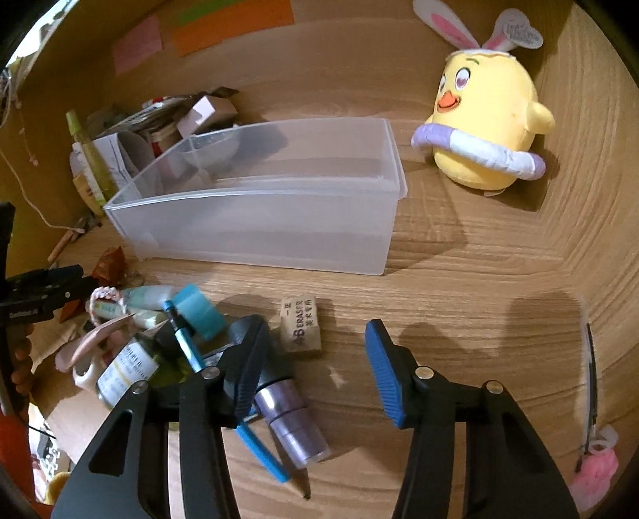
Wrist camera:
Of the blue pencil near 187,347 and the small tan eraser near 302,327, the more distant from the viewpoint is the small tan eraser.
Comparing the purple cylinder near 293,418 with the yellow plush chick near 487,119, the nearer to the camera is the purple cylinder.
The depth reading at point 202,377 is 3 in.
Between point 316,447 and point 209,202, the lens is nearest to point 316,447.
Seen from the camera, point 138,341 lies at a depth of 4 in.
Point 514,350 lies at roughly 5 in from the camera.
